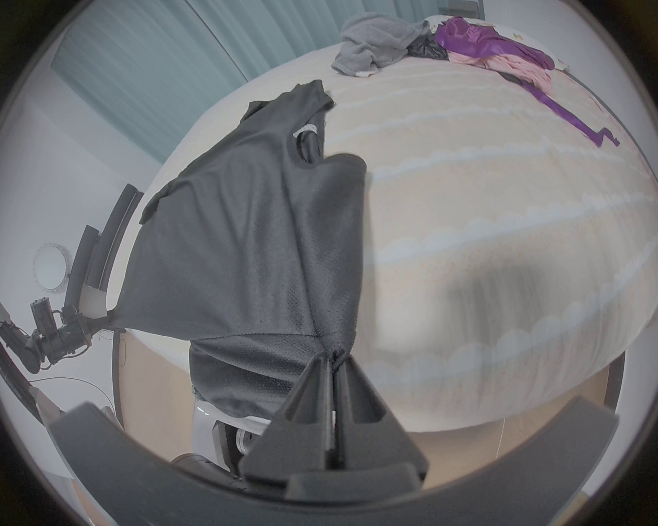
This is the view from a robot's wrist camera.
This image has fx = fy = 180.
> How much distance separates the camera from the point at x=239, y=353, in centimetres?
12.0 centimetres
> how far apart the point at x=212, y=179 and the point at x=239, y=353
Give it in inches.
10.2 inches
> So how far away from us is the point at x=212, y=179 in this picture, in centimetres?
23.4 centimetres
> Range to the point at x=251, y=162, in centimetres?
20.3 centimetres
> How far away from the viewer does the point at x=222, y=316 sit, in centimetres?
14.1 centimetres
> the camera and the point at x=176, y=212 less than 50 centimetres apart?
Yes
